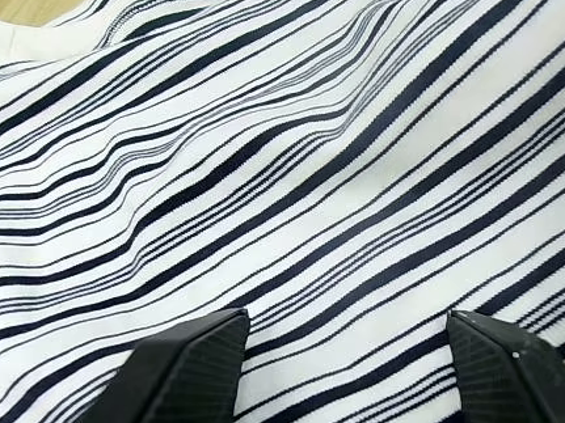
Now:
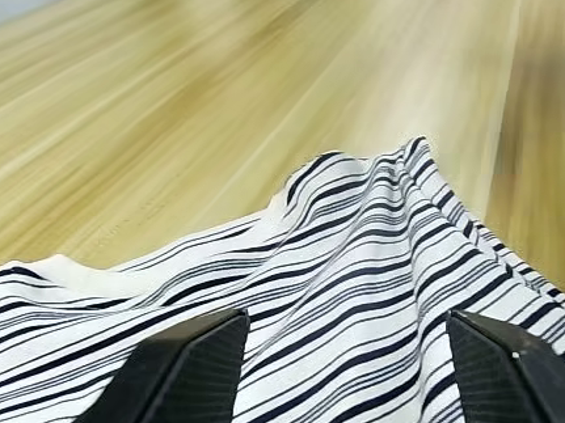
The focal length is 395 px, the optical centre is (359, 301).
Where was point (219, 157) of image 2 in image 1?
out of view
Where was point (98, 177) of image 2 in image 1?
out of view
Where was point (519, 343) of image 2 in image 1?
on the gripper
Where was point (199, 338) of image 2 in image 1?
on the gripper
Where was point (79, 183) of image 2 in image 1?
out of view
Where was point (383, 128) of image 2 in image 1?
out of view
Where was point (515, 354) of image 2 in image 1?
on the gripper
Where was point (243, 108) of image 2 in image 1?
out of view
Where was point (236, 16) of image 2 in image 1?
out of view
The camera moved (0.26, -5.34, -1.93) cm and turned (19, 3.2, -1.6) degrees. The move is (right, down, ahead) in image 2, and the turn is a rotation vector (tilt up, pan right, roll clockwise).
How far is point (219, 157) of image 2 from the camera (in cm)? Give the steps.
In image 1: out of view, so can't triangulate
Depth ≈ 29.7 cm
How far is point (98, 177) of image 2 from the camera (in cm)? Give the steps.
In image 1: out of view, so can't triangulate
Depth ≈ 29.9 cm
